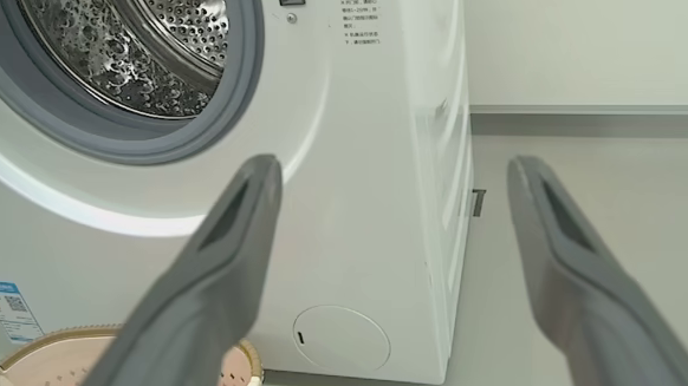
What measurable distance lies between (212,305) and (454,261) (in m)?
0.713

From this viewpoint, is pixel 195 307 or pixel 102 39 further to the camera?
pixel 102 39

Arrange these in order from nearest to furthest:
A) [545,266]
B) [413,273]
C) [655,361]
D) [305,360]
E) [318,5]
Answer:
[655,361] → [545,266] → [318,5] → [413,273] → [305,360]

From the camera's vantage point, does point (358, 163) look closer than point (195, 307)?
No

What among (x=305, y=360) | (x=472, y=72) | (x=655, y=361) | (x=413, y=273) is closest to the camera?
(x=655, y=361)

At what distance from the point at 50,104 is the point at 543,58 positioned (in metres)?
0.813

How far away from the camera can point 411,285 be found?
58.6 centimetres

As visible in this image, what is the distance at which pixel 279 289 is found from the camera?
631mm

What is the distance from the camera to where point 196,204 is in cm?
61.9

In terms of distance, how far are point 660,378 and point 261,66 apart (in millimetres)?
482

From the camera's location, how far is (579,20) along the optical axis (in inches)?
39.03

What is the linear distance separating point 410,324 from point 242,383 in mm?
180

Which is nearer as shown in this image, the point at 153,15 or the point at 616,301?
the point at 616,301

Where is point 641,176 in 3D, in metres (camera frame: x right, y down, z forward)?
(0.526, -0.032, 1.004)

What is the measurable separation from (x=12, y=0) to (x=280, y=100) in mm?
340

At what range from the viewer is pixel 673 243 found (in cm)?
84.3

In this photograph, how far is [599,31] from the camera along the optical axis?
992 mm

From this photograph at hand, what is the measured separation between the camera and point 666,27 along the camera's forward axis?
960mm

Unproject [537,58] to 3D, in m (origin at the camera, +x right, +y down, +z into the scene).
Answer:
(0.354, -0.254, 1.044)

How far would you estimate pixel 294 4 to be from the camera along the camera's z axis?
0.474m

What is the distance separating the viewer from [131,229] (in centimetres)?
63.8

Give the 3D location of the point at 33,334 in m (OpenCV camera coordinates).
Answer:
(-0.416, 0.187, 0.791)

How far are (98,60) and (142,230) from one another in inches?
13.91
